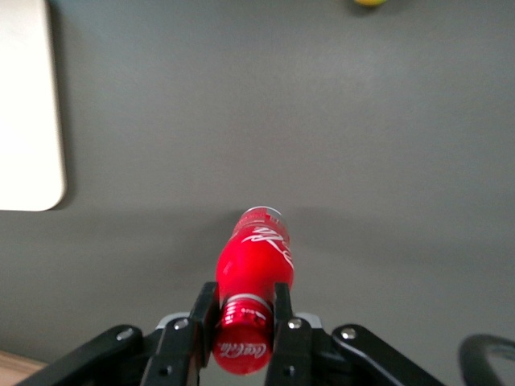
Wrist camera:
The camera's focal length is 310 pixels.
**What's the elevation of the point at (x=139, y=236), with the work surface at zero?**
0 cm

